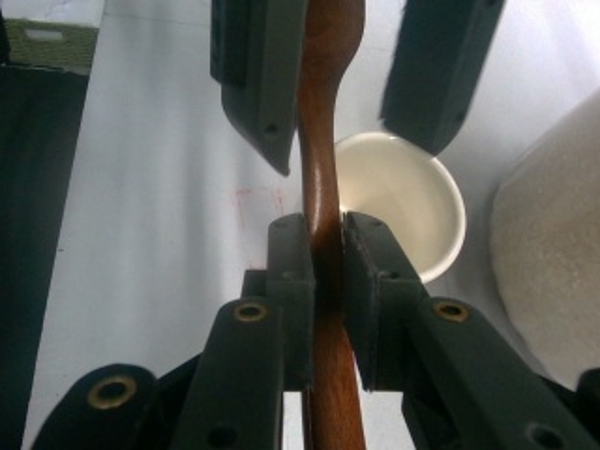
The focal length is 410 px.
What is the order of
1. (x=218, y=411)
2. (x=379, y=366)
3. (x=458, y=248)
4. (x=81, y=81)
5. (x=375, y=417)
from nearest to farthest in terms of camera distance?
(x=218, y=411) < (x=379, y=366) < (x=458, y=248) < (x=375, y=417) < (x=81, y=81)

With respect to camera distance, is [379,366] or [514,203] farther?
[514,203]

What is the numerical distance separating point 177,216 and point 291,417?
112 millimetres

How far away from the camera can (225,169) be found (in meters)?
0.223

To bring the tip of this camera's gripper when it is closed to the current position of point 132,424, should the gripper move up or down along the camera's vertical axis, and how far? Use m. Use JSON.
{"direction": "down", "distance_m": 0.019}

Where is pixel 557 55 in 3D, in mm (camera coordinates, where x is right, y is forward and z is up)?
(200, 320, 132)

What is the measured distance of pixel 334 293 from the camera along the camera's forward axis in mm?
93

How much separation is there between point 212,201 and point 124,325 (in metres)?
0.074

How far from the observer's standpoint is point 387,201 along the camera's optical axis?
0.613ft

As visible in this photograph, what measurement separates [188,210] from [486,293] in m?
0.170

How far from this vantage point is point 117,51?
0.234 meters

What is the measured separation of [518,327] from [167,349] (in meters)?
0.170

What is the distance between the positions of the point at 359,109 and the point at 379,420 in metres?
0.179

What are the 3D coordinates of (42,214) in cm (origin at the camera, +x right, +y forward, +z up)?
(-18.7, 28.9, 0.7)

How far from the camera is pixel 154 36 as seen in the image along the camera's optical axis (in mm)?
244

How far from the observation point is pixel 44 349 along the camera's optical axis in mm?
172

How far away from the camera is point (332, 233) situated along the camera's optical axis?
95mm

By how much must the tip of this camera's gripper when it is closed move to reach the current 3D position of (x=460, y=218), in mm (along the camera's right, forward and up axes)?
(58, 50, 9)

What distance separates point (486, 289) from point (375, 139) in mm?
122

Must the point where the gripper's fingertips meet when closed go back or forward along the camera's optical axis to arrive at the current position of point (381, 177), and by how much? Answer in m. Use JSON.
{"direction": "forward", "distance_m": 0.068}

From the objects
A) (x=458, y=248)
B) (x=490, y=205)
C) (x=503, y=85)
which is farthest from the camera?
(x=503, y=85)

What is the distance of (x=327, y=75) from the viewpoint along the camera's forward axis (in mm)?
99

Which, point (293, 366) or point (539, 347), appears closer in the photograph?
point (293, 366)

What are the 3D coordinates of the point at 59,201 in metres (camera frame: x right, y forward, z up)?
(-0.178, 0.294, 0.017)

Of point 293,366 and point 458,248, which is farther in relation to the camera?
point 458,248

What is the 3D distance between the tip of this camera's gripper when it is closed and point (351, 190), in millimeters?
80

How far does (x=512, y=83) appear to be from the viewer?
29.8cm
